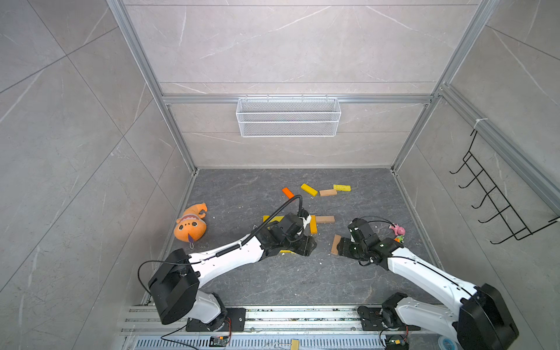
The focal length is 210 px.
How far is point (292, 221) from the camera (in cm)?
60.9
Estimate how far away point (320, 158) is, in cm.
121.7
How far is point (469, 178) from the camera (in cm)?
77.8
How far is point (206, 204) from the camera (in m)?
1.061
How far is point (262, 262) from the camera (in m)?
0.884
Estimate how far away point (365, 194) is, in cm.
111.5
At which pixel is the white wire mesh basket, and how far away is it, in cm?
(310, 121), 95.2 cm
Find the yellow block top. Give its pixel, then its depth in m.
(309, 190), 1.120 m
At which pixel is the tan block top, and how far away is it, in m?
(324, 192), 1.113 m
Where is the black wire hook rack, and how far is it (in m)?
(492, 192), 0.699 m
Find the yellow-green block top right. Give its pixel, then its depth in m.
(337, 187), 1.128 m
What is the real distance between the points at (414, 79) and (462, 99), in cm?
19.7
